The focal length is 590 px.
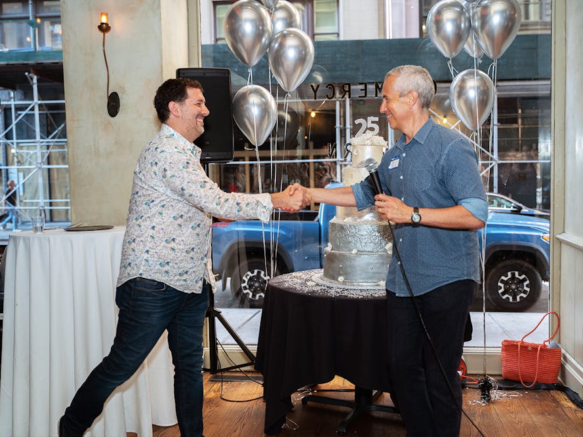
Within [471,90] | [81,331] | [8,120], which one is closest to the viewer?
[81,331]

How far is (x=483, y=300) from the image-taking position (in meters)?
3.75

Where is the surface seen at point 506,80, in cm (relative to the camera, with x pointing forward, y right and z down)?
(384, 142, -91)

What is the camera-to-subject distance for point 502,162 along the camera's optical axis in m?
3.88

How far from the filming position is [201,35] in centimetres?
406

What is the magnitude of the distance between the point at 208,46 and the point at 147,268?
2.32 m

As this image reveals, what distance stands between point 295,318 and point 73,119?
6.47ft

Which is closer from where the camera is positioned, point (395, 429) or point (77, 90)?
point (395, 429)

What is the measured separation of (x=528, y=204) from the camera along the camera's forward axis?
3.89m

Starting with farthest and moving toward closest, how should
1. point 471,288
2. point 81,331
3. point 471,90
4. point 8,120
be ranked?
point 8,120 → point 471,90 → point 81,331 → point 471,288

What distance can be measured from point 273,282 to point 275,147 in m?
1.20

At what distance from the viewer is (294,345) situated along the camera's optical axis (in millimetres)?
2875

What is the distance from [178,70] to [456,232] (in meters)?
2.01

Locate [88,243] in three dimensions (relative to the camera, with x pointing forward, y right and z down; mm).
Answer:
(2633, -904, 111)

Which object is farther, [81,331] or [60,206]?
[60,206]

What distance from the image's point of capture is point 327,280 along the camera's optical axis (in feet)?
10.4

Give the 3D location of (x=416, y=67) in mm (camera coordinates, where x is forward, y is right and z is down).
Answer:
(2192, 467, -566)

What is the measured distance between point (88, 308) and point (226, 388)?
4.39ft

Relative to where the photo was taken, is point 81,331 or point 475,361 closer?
point 81,331

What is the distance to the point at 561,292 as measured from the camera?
3719 millimetres

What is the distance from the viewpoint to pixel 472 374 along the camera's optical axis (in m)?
3.83

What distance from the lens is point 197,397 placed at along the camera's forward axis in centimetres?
251

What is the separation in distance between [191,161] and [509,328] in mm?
2699
